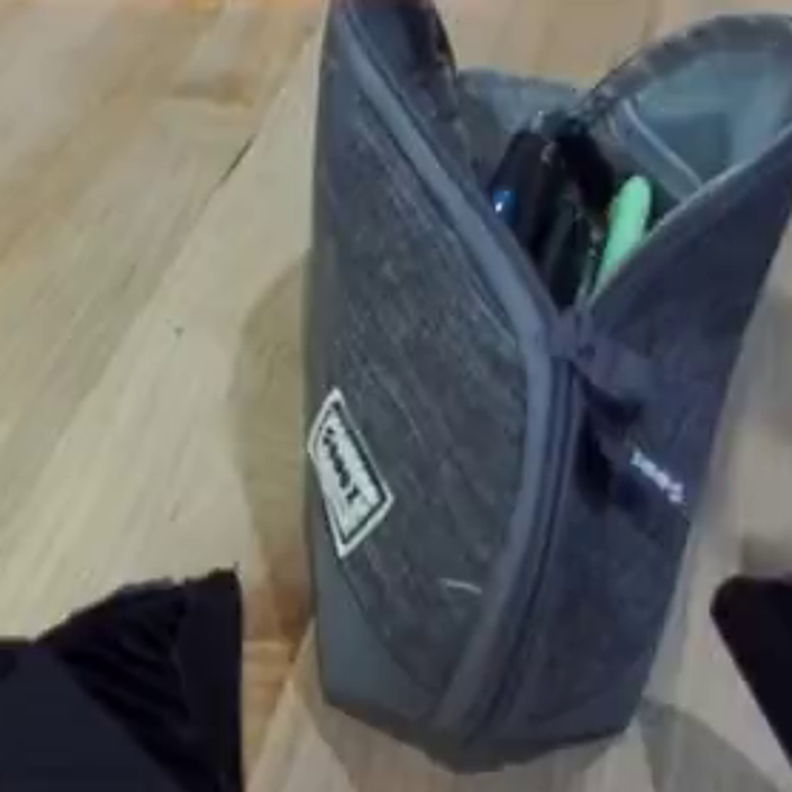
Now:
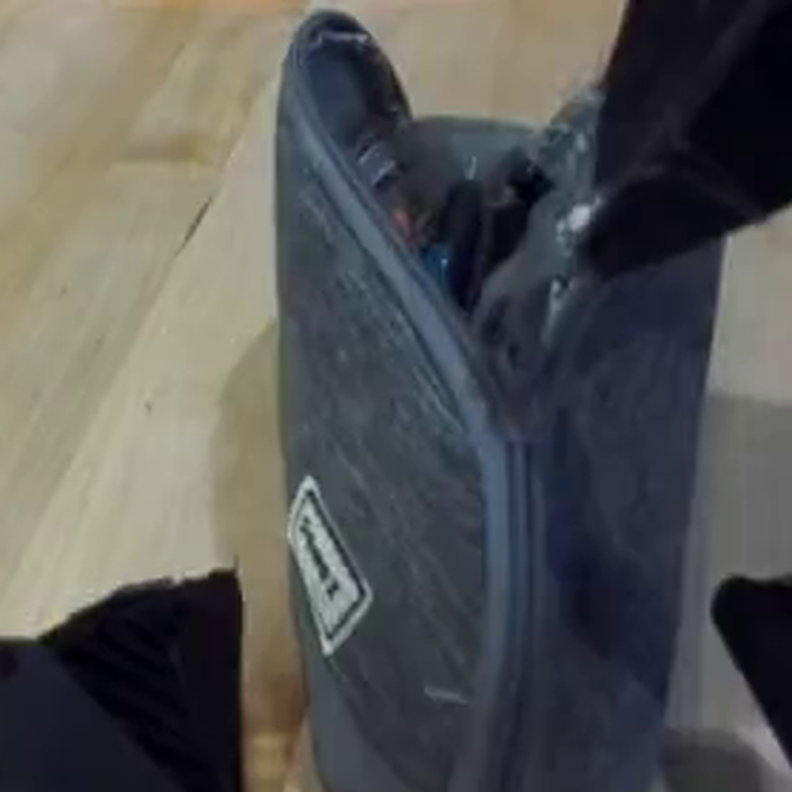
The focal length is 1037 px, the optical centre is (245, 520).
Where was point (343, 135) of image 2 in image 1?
[398, 67]
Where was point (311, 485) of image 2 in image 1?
[338, 398]
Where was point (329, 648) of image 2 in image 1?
[343, 550]
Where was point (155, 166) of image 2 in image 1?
[200, 104]
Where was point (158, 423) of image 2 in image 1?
[186, 345]
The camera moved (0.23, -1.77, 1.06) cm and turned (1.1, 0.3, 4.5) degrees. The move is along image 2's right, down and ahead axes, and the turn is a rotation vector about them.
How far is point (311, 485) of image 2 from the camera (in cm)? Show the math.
In image 1: (338, 398)
Lens distortion: small
With the camera's turn undone = (338, 398) rotated by (-1.1, -0.3, -4.5) degrees = (323, 411)
Shift in y = 411 - 485 = -74 px
Pixels from centre = 411 - 520 = -109 px
Depth = (focal length * move down - pixels from centre * move ahead) / shift = (1037 * (-1.77) - (-109) * 1.06) / (-74) = (-1835.49 - (-115.54)) / (-74) = -1719.95 / (-74) = 23.2 cm
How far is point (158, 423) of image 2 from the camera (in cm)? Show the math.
In image 1: (186, 345)
Lens distortion: small
With the camera's turn undone = (186, 345) rotated by (-1.1, -0.3, -4.5) degrees = (168, 371)
Shift in y = 371 - 423 = -52 px
Pixels from centre = 371 - 520 = -149 px
Depth = (focal length * move down - pixels from centre * move ahead) / shift = (1037 * (-1.77) - (-149) * 1.06) / (-52) = (-1835.49 - (-157.94)) / (-52) = -1677.55 / (-52) = 32.3 cm
